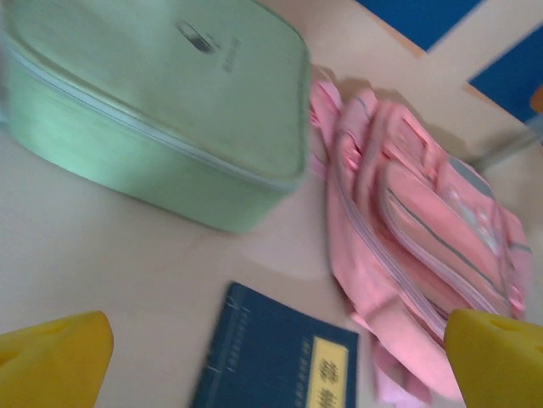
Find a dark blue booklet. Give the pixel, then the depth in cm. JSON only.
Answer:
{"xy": [271, 365], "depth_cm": 25.8}

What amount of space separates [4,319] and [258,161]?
0.601ft

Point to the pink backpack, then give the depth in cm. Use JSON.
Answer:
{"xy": [416, 238], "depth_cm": 35.9}

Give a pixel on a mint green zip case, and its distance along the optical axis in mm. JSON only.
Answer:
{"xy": [161, 110], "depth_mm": 217}

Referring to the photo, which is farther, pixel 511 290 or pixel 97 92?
pixel 511 290

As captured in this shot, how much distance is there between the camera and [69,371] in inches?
3.03

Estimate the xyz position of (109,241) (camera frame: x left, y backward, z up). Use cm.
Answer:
(12.0, -24.5, -2.8)

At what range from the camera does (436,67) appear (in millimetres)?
582

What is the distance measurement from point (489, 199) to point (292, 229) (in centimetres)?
42.0

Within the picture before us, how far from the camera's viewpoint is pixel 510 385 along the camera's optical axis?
7.0 centimetres

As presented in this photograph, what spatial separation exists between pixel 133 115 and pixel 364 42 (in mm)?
439

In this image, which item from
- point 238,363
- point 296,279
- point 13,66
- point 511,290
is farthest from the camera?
point 511,290

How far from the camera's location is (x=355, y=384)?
0.289m

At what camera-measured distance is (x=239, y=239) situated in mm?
311

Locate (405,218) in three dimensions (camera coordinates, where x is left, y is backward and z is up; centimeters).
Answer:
(-15.0, -37.2, -1.7)

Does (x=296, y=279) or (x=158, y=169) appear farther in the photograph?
(x=296, y=279)

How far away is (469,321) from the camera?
3.27 inches

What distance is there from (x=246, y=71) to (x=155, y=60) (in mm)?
84

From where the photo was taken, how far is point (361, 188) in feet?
1.251

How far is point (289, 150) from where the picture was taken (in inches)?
10.74
